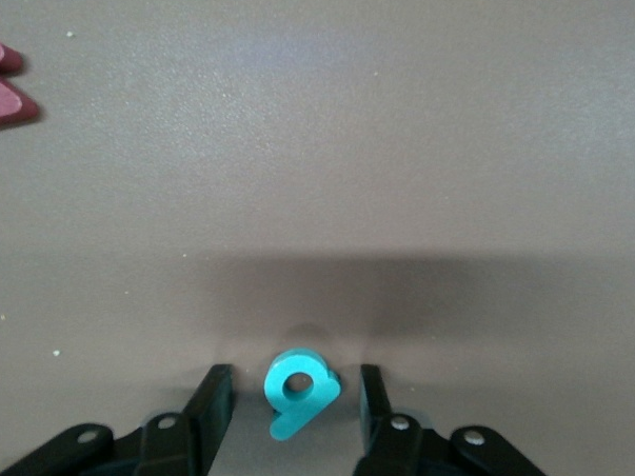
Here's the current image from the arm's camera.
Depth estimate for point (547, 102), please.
Depth: 14 cm.

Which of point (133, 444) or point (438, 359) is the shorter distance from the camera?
Point (133, 444) is the nearer one.

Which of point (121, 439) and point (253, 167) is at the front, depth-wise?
That would be point (121, 439).

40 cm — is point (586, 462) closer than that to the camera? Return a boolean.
True

